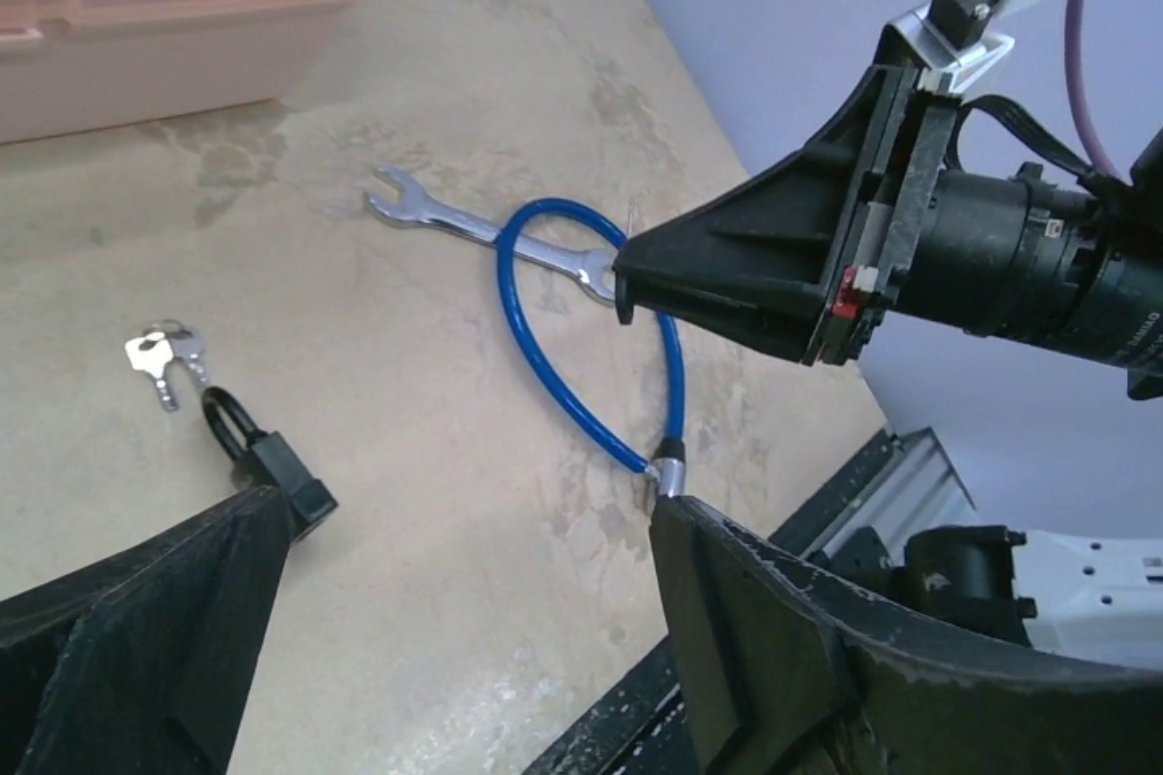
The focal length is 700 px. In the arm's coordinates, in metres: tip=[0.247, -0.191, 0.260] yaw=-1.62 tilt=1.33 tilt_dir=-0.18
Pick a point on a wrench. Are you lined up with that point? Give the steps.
Wrench: at (456, 217)
Going straight down, the gripper lands at: (242, 633)
Error right in the picture ≈ 0.099 m
Error up in the picture ≈ 0.288 m
Picture right, in the arm's axes = (cos(yaw), sin(yaw)) = (cos(-1.62), sin(-1.62)) = (-0.049, -0.999)
Picture up, in the arm's axes = (-sin(yaw), cos(yaw)) = (0.999, -0.049)
Move = error right · picture right + error up · picture up = 0.099 · (-0.049, -0.999) + 0.288 · (0.999, -0.049) = (0.283, -0.113) m
Target = tip + move = (0.247, -0.191) + (0.283, -0.113) = (0.530, -0.304) m
Distance to move = √(0.283² + (-0.113)²) = 0.305 m
Lined up (within 0.02 m)? 0.305 ≥ 0.02, so no
